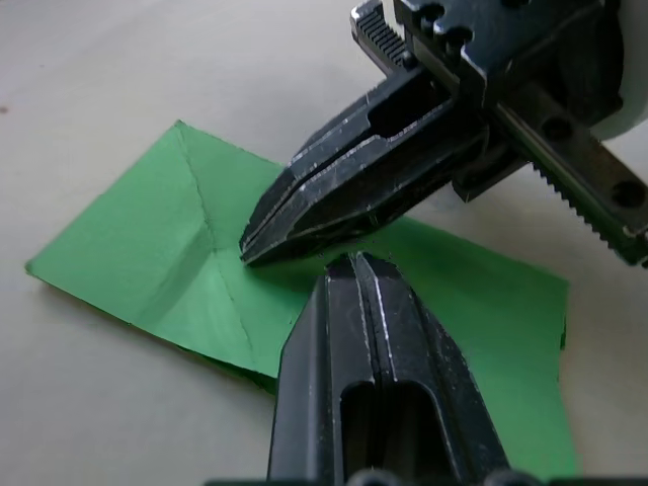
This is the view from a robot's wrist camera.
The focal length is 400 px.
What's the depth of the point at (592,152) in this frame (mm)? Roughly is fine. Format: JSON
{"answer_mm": 83}
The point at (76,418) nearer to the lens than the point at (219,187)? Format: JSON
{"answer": true}
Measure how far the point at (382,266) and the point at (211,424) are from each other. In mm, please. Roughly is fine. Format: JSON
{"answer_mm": 50}
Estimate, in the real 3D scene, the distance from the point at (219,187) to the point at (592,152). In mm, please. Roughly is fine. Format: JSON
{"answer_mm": 95}
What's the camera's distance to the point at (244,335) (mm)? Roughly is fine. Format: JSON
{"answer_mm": 94}
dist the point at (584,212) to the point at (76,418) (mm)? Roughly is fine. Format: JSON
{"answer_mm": 120}
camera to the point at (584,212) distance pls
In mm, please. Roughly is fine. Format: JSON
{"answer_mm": 88}
